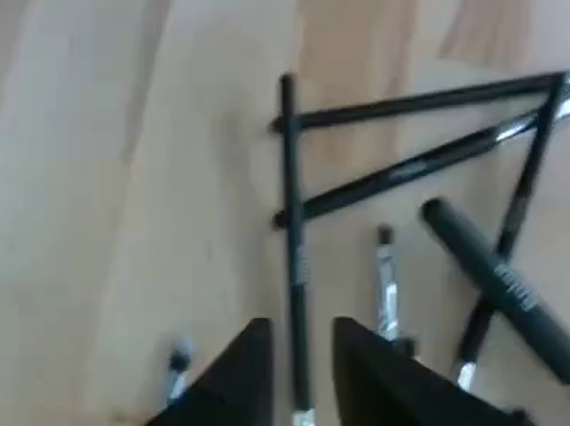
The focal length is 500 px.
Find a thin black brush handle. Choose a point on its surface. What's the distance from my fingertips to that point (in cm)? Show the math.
Where the fingertips would meet: pixel (311, 343), depth ≈ 10.9 cm
Thin black brush handle: pixel (504, 287), depth ≈ 14.9 cm
Forward = object depth - fingertip depth = 14.9 - 10.9 = 4.0 cm
Right of the fingertips ≈ 6.1 cm
Down from the fingertips ≈ -1.0 cm
Total distance = sqrt(forward^2 + right^2 + down^2) = sqrt(4.0^2 + 6.1^2 + (-1.0)^2) = 7.4 cm
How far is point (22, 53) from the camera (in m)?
0.17
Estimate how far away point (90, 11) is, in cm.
17.1
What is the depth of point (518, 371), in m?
0.16
